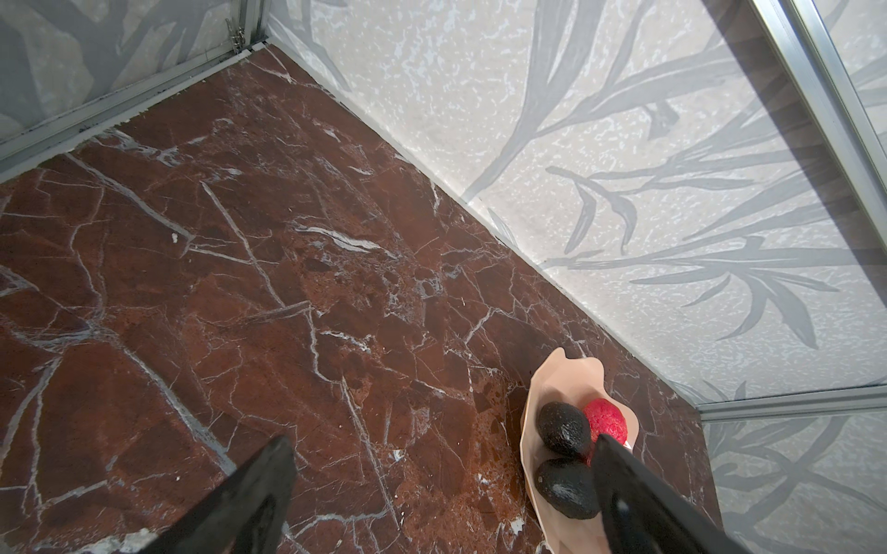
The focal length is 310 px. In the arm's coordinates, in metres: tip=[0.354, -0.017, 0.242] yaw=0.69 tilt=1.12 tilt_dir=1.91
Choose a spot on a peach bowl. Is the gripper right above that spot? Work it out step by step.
Peach bowl: pixel (565, 379)
Where the gripper would land: (280, 465)
Gap right in the picture ≈ 0.353 m
Gap up in the picture ≈ 0.106 m
Picture right, in the arm's axes = (cos(yaw), sin(yaw)) = (cos(0.69), sin(0.69)) = (0.771, 0.637)
Picture up, in the arm's axes = (-sin(yaw), cos(yaw)) = (-0.637, 0.771)
Move = gap right × picture right + gap up × picture up = 0.353 × (0.771, 0.637) + 0.106 × (-0.637, 0.771) = (0.205, 0.307) m
New position = tip + move = (0.354, -0.017) + (0.205, 0.307) = (0.559, 0.290) m
Distance to move = √(0.205² + 0.307²) = 0.369 m
Lined up (within 0.02 m)? 0.369 ≥ 0.02, so no
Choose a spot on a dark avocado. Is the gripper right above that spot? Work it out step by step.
Dark avocado: pixel (565, 485)
Where the gripper would land: (280, 465)
Gap right in the picture ≈ 0.303 m
Gap up in the picture ≈ -0.016 m
Picture right, in the arm's axes = (cos(yaw), sin(yaw)) = (cos(0.69), sin(0.69)) = (0.771, 0.637)
Picture up, in the arm's axes = (-sin(yaw), cos(yaw)) = (-0.637, 0.771)
Move = gap right × picture right + gap up × picture up = 0.303 × (0.771, 0.637) + (-0.016) × (-0.637, 0.771) = (0.244, 0.181) m
New position = tip + move = (0.354, -0.017) + (0.244, 0.181) = (0.598, 0.164) m
Distance to move = √(0.244² + 0.181²) = 0.304 m
Lined up (within 0.02 m)? 0.304 ≥ 0.02, so no
